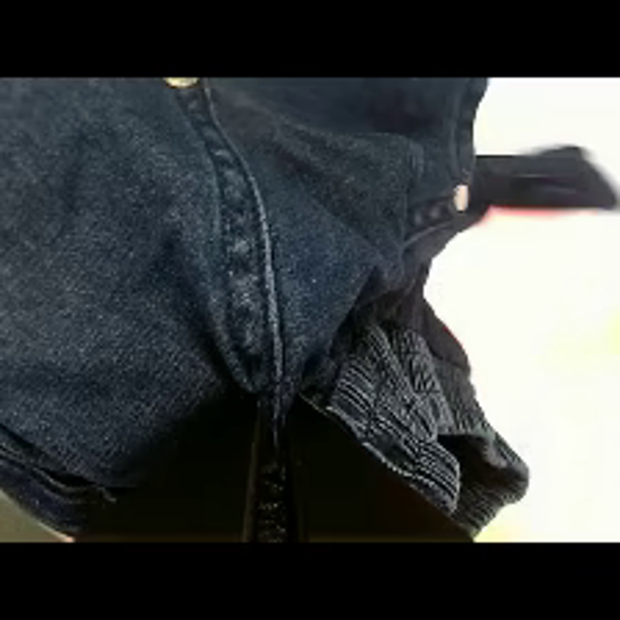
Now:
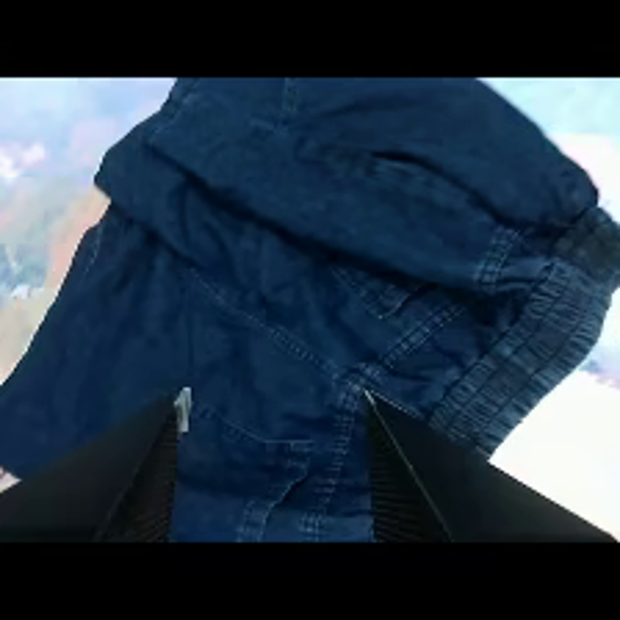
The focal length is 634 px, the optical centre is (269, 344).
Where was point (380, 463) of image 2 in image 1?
on the gripper
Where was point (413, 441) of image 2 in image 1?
on the gripper
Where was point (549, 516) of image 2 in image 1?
on the gripper
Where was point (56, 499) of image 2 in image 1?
on the gripper
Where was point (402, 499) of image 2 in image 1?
on the gripper
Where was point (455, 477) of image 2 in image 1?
on the gripper
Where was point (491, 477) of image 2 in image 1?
on the gripper
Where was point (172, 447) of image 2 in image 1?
on the gripper
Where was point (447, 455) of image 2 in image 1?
on the gripper
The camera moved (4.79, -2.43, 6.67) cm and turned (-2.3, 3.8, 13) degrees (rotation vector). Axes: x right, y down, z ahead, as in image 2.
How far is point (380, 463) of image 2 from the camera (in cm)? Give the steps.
In image 1: it moves with the camera, so can't triangulate
Depth by eye ~ 14.0 cm
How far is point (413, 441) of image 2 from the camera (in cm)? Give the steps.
In image 1: it moves with the camera, so can't triangulate
Depth by eye ~ 12.8 cm
